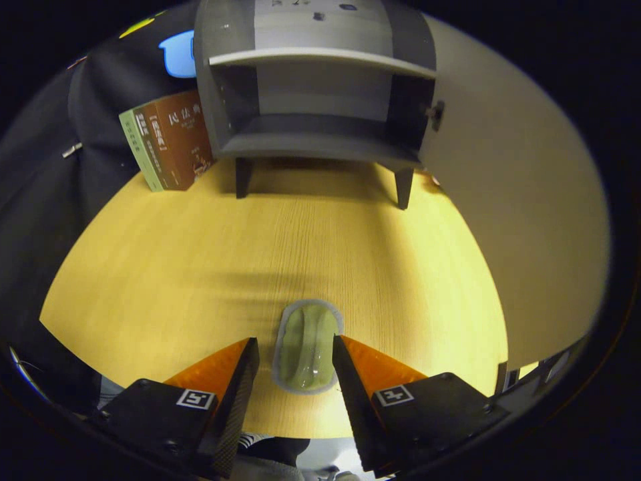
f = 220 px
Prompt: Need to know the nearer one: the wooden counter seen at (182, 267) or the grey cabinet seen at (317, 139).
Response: the wooden counter

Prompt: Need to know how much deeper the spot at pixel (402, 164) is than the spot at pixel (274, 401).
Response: 5.6 inches

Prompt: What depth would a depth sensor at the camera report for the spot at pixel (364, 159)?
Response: 13.4 inches

